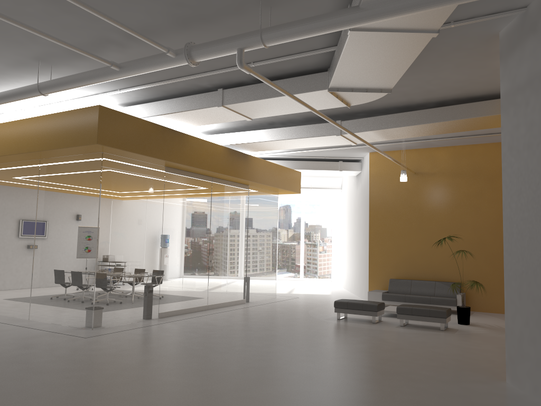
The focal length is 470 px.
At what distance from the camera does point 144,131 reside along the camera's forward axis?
909cm

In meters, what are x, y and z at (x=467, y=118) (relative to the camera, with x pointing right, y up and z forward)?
(3.71, 1.59, 8.80)

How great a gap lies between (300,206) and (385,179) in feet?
28.1

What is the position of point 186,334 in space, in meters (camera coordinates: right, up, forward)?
(-1.50, -2.34, 8.35)

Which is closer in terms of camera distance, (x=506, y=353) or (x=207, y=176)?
(x=506, y=353)

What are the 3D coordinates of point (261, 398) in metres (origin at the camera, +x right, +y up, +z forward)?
(-0.10, -2.07, 4.95)

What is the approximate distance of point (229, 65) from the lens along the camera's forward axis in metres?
7.61

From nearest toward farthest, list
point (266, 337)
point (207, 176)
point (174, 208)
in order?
1. point (266, 337)
2. point (174, 208)
3. point (207, 176)

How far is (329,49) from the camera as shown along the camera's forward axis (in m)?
6.81

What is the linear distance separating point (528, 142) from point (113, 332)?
7.16m

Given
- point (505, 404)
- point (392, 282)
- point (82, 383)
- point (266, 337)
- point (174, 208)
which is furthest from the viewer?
point (392, 282)

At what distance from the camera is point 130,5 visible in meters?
5.73

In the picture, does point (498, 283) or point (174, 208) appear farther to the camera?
point (498, 283)

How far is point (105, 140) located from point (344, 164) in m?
8.92

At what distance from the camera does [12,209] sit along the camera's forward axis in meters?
10.1

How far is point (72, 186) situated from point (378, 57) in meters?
6.28

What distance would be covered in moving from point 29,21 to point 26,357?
179 inches

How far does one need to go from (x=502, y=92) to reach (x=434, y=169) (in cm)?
736

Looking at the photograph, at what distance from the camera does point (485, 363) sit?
671cm

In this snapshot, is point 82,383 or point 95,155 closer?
point 82,383

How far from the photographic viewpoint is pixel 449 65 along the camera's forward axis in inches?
290

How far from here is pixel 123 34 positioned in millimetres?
6558

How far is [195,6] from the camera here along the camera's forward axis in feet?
18.8
